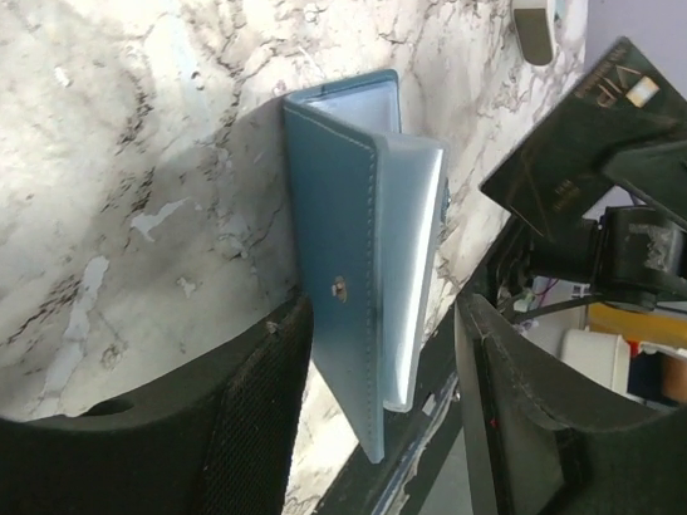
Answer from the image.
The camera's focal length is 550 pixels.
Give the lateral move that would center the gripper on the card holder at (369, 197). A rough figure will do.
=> Left: 3 millimeters
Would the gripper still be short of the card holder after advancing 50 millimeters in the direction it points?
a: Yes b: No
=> b: No
